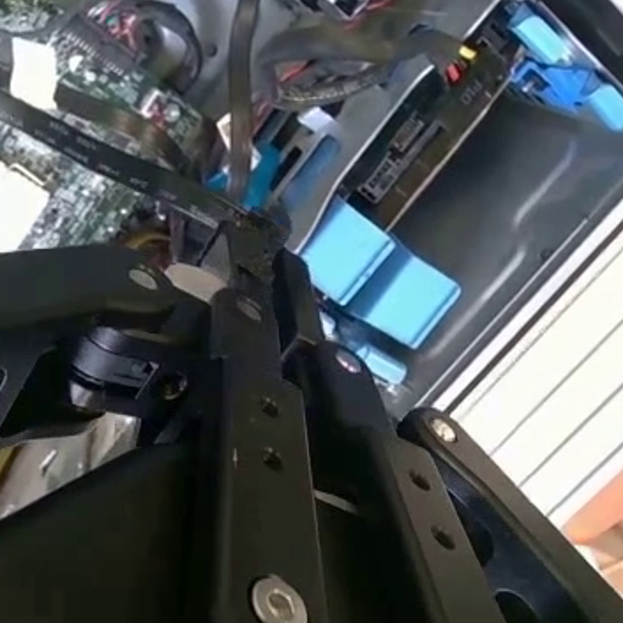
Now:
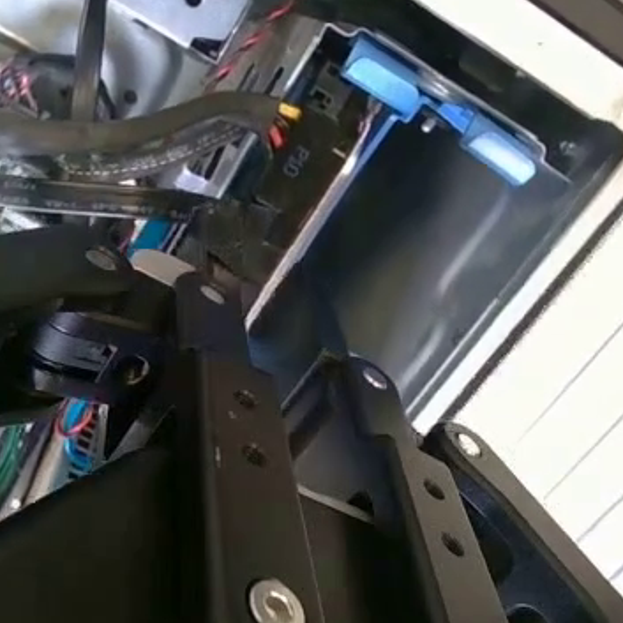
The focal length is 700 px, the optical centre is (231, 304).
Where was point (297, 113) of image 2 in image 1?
[473, 55]
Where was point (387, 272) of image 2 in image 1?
[452, 215]
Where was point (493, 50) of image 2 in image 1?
out of view
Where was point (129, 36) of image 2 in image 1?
out of view
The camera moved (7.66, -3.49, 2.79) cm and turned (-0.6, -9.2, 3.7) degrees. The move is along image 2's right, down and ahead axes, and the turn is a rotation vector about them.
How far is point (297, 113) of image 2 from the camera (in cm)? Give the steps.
Same point in image 1: (473, 55)
Lens distortion: small
With the camera's turn undone = (473, 55) rotated by (0.6, 9.2, -3.7) degrees = (590, 9)
Parallax in x = 590 - 297 = 293 px
Pixels from centre = 590 - 231 = 359 px
Depth = (focal length * move right - pixels from centre * move ahead) / parallax = (700 * 7.66 - 359 * 2.79) / 293 = (5362 - 1001.61) / 293 = 4360.39 / 293 = 14.9 cm
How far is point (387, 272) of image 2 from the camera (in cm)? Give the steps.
Same point in image 1: (452, 215)
Lens distortion: small
With the camera's turn undone = (452, 215) rotated by (0.6, 9.2, -3.7) degrees = (577, 182)
Parallax in x = 577 - 387 = 190 px
Pixels from centre = 577 - 231 = 346 px
Depth = (focal length * move right - pixels from centre * move ahead) / parallax = (700 * 7.66 - 346 * 2.79) / 190 = (5362 - 965.34) / 190 = 4396.66 / 190 = 23.1 cm
